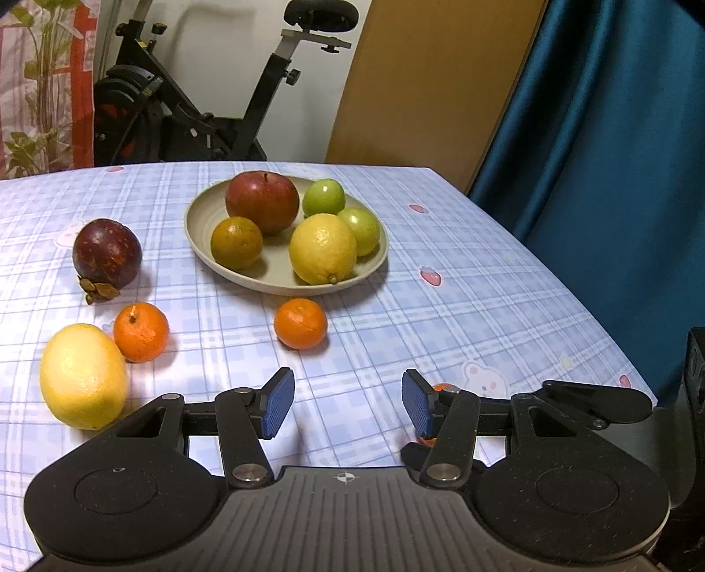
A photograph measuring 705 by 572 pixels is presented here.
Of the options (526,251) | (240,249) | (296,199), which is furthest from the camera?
(526,251)

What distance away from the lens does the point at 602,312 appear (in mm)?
398

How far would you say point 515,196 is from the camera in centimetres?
59.6

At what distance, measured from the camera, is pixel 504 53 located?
44.2cm

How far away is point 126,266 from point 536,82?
0.708 metres

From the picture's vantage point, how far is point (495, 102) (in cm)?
51.6

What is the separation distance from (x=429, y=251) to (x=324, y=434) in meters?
0.255

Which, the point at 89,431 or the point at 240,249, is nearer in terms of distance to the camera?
the point at 89,431

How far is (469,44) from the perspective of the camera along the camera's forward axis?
44.6 cm

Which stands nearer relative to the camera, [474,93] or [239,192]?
[239,192]

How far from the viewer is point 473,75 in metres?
0.487

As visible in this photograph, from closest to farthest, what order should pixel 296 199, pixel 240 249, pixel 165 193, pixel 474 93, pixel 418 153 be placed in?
pixel 240 249
pixel 296 199
pixel 165 193
pixel 474 93
pixel 418 153

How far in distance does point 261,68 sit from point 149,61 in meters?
0.431

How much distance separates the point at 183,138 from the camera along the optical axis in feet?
3.072

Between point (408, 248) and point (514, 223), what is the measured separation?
1.252ft

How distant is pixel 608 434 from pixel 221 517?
186 mm

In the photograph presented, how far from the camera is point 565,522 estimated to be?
0.125 feet

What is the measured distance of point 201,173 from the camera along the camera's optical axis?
1.279ft

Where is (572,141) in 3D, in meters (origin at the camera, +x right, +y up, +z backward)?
(0.408, 0.280, -0.438)

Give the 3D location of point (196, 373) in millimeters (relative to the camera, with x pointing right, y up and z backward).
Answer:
(-97, -49, -194)

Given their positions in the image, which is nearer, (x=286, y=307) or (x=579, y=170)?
(x=286, y=307)

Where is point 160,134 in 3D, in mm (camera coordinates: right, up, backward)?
(-648, 572, -919)

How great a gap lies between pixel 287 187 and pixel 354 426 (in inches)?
8.08
